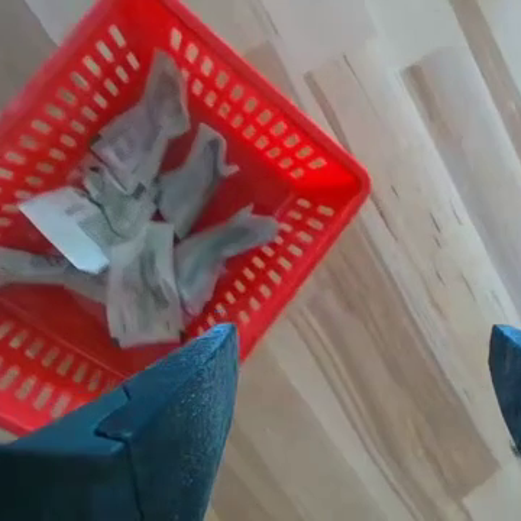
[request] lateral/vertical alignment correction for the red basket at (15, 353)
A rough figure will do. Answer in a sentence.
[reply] For the TCP to aim directly at the red basket at (15, 353), the required in-plane correction is 14 centimetres to the left and 4 centimetres down.
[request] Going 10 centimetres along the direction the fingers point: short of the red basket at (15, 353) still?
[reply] no
